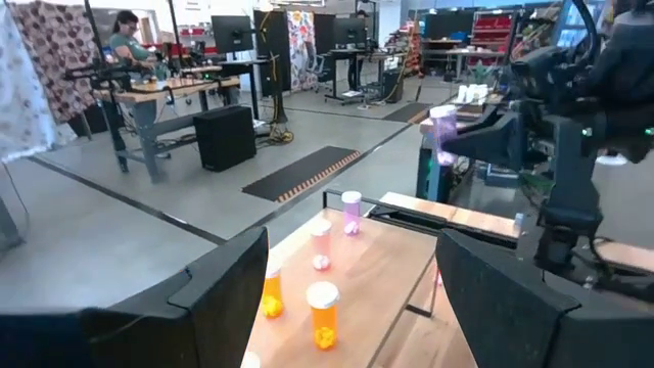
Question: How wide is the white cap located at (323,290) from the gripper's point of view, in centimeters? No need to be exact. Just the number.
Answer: 3

